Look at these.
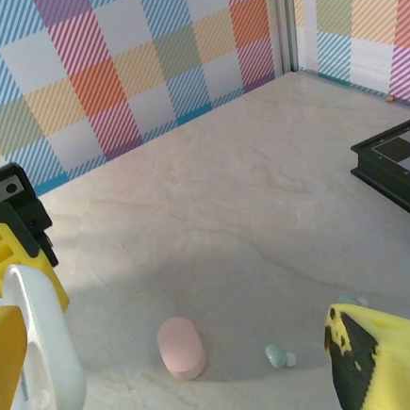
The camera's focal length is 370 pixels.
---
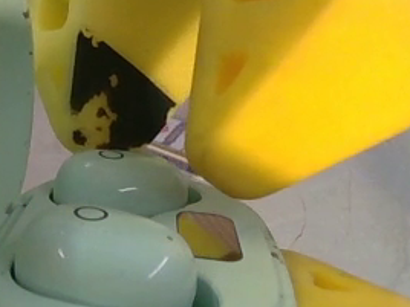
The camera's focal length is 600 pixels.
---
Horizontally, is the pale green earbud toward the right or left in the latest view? left
